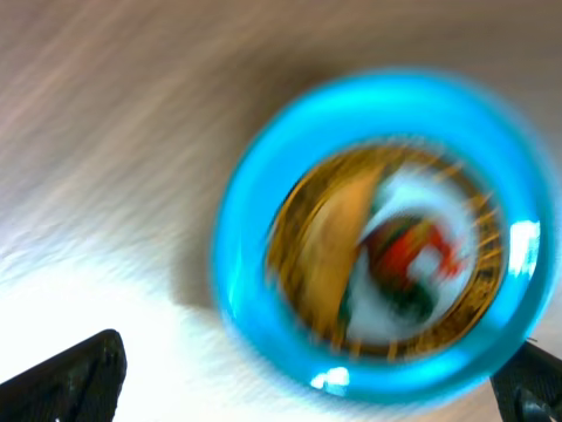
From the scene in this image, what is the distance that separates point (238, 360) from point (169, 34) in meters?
0.098

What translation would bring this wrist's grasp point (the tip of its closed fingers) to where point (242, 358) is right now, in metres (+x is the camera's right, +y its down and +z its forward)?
(-0.018, 0.012, 0.026)

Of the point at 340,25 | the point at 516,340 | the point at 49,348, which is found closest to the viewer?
the point at 516,340

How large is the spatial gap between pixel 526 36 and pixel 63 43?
12.5 cm

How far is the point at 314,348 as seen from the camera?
8.2cm

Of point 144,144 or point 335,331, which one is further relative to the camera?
point 144,144

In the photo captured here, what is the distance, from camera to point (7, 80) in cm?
10.9

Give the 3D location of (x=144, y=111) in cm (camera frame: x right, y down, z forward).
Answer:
(-3.8, -2.8, 10.8)

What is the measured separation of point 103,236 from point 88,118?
34 mm

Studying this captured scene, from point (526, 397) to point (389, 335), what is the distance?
3.2cm

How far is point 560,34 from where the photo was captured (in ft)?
0.318

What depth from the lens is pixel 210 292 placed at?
0.385ft

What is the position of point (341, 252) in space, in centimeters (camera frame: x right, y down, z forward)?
(1.3, 0.9, 8.1)

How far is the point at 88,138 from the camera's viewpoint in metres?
0.111

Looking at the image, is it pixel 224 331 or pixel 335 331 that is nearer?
pixel 335 331

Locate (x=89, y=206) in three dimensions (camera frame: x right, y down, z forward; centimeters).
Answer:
(-5.5, -0.1, 11.4)

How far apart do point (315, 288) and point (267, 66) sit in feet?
0.201

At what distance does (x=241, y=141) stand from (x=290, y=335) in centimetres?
5.5

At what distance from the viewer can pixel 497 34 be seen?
0.322 ft

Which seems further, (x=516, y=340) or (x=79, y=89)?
(x=79, y=89)

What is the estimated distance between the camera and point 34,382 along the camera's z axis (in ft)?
0.227

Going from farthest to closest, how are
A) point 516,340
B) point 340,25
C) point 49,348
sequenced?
point 49,348
point 340,25
point 516,340

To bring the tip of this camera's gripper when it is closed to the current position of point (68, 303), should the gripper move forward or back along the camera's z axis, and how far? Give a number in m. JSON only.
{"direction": "forward", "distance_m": 0.026}

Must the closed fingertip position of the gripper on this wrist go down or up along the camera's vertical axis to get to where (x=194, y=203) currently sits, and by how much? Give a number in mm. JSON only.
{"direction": "up", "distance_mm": 37}

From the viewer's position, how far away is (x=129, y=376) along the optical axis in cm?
12.5

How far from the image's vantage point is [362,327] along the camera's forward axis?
81mm

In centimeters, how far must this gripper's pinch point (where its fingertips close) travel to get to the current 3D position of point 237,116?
6.5
